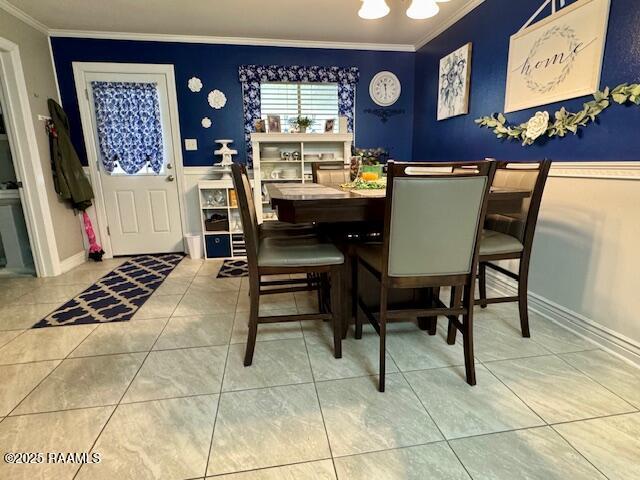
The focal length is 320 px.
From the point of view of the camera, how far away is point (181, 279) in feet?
9.92

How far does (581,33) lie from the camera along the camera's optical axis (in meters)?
1.86

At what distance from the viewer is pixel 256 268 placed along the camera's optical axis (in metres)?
1.62

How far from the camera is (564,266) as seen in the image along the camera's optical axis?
207cm

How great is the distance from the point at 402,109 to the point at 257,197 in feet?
6.89

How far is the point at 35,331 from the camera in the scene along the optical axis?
2080 millimetres

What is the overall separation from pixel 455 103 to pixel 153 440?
134 inches

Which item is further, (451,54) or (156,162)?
(156,162)

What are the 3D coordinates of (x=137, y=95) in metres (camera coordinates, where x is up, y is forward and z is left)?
(1.59, 3.54, 2.01)

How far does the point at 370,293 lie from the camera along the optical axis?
2.00m

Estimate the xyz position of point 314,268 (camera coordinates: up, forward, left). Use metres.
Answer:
(-0.15, 1.64, 0.03)

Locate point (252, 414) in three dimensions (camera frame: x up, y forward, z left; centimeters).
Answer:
(-73, 135, 28)

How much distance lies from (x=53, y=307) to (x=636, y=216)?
378cm

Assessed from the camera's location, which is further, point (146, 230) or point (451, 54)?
point (146, 230)

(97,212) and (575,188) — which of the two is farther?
(97,212)

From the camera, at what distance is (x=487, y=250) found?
1.83 m

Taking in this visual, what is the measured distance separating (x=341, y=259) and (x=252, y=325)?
0.58m

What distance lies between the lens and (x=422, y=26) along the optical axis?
3275mm

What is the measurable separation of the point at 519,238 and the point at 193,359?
201 centimetres

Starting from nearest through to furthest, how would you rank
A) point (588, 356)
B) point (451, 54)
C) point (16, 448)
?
1. point (16, 448)
2. point (588, 356)
3. point (451, 54)

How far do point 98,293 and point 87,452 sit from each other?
186 cm

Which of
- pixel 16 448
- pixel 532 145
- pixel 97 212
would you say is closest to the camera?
pixel 16 448

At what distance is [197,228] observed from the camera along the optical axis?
395 cm
